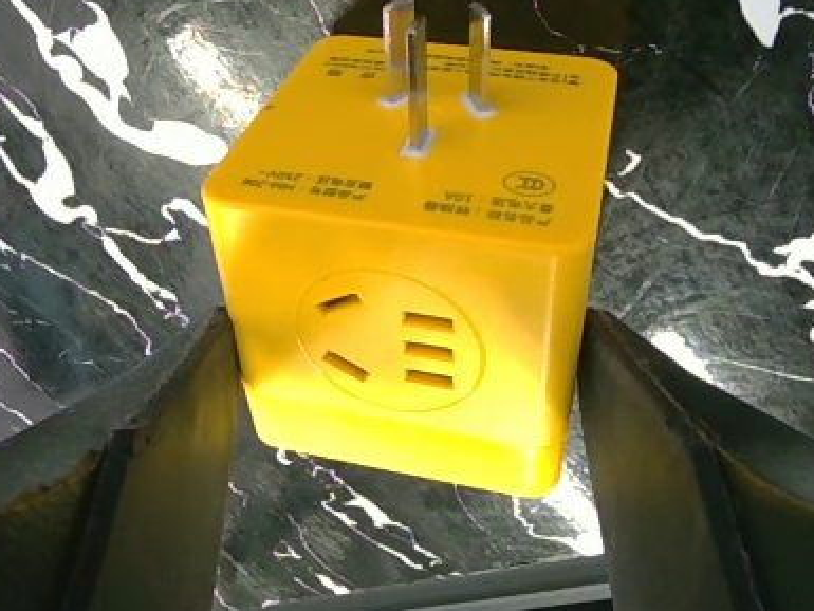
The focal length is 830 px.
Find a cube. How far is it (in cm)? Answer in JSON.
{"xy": [415, 278], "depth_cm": 11.9}
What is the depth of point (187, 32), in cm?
17.7
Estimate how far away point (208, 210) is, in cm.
12.5
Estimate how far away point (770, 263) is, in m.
0.175
